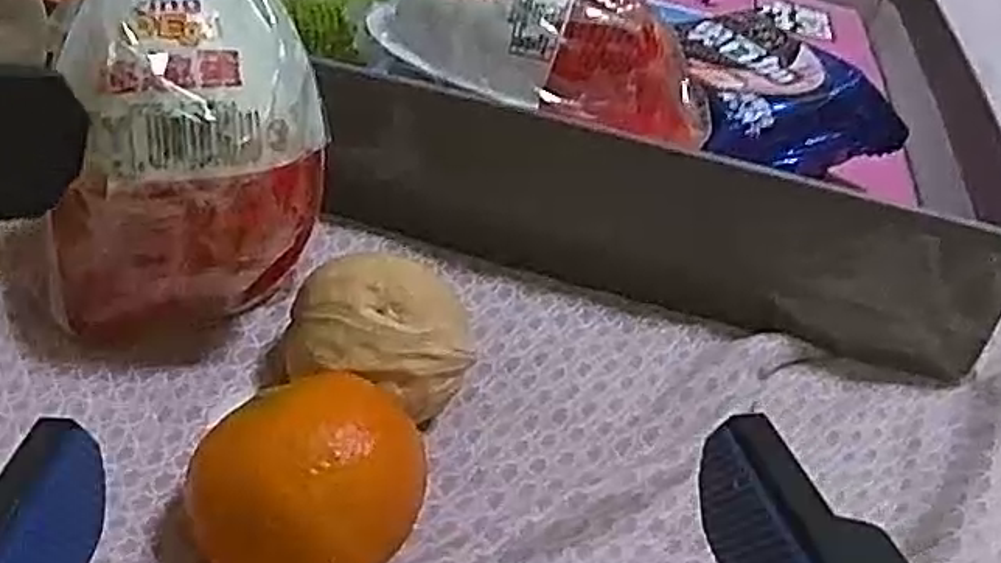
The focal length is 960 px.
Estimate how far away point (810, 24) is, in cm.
33.9
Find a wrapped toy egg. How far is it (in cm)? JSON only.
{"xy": [544, 36], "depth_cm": 19.3}
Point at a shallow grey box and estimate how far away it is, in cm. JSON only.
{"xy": [962, 283], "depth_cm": 17.6}
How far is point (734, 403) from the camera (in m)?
0.175
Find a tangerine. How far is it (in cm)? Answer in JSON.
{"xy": [308, 482], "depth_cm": 13.3}
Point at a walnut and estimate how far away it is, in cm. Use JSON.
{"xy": [378, 332], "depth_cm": 16.4}
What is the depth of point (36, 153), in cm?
10.7
